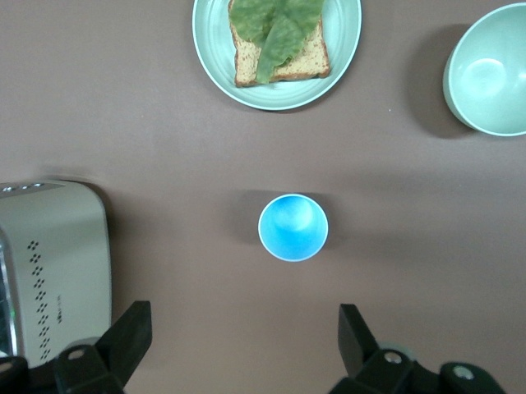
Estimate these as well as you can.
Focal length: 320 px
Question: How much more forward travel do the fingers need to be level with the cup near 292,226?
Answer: 273 millimetres

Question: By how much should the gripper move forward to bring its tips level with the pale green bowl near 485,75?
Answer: 234 millimetres

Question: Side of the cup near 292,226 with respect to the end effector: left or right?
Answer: right

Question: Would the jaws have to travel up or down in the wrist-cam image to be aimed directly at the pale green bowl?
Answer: up

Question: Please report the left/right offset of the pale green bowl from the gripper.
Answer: 274 millimetres right

